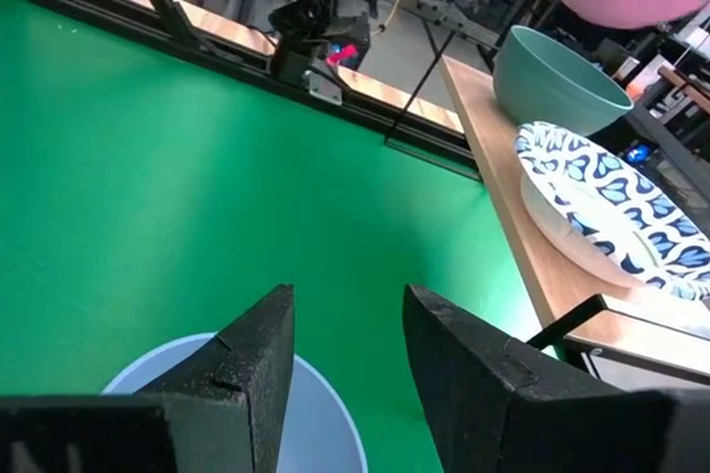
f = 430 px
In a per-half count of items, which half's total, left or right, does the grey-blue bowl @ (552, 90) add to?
right
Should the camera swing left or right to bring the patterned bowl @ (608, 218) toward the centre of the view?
right
